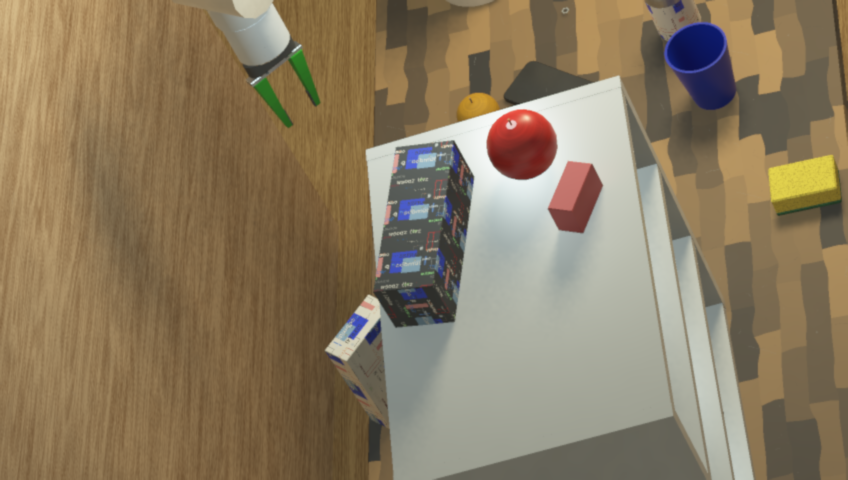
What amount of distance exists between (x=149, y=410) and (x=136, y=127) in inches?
16.40

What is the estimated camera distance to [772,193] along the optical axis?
3.70m

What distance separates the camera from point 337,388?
459.2cm

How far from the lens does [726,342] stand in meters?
3.61

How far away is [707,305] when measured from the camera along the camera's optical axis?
3.65 m

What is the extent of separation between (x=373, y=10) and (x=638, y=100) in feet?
3.99

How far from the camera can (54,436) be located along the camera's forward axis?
352.2cm

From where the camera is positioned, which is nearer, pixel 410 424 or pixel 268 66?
pixel 410 424

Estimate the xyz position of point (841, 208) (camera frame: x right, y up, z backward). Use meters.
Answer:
(0.532, 0.040, -3.694)

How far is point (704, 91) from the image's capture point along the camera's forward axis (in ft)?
12.53

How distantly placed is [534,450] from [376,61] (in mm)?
1179

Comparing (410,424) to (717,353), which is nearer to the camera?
(410,424)

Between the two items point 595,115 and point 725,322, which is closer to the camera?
point 595,115

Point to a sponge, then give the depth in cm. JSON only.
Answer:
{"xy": [805, 185], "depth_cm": 369.2}

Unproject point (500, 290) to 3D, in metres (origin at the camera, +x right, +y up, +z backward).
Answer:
(0.085, -0.056, -3.203)

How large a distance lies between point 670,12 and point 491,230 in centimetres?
73.7

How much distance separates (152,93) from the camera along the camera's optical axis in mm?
4084

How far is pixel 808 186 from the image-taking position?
12.104 ft

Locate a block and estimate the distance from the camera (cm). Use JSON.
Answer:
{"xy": [575, 197], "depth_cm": 318.6}
